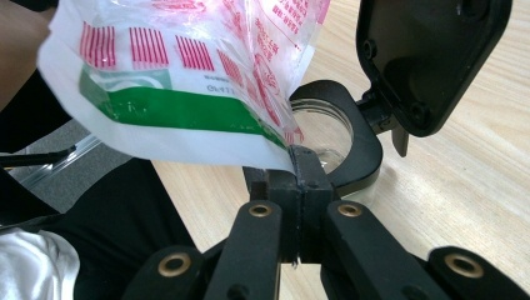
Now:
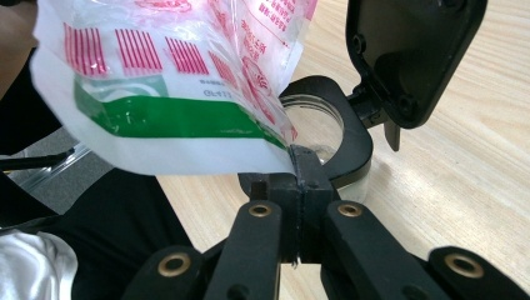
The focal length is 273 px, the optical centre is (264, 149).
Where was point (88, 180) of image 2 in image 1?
[89, 178]
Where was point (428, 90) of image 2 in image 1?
[442, 99]
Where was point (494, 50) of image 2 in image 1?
[502, 55]
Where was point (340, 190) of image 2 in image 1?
[348, 196]
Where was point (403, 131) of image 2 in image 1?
[412, 137]
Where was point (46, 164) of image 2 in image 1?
[48, 161]
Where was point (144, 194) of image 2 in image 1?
[146, 193]
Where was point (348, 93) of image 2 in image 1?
[357, 98]
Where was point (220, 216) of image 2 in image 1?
[224, 219]
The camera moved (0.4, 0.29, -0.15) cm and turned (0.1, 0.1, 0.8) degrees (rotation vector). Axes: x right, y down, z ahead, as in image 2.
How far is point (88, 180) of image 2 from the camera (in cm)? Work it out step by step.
In image 1: (89, 178)
Lens distortion: small
Without the rotation = (89, 178) rotated by (-0.1, -0.1, -0.8) degrees = (89, 181)
Shift in x = 89 - 88 = 1 px, too small to triangulate
Estimated depth: about 117.6 cm
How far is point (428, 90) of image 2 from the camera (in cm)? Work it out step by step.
In image 1: (442, 99)
Lens distortion: small
Without the rotation = (442, 99) rotated by (-0.1, -0.1, -0.8) degrees = (441, 97)
Shift in x = 441 - 428 = 13 px
Pixels from centre = 441 - 264 = 177 px
Depth = (focal length * move right - pixels from centre * move ahead) / shift = (273 * 0.4 - 177 * (-0.15)) / 13 = (109.2 - (-26.55)) / 13 = 135.75 / 13 = 10.4 cm
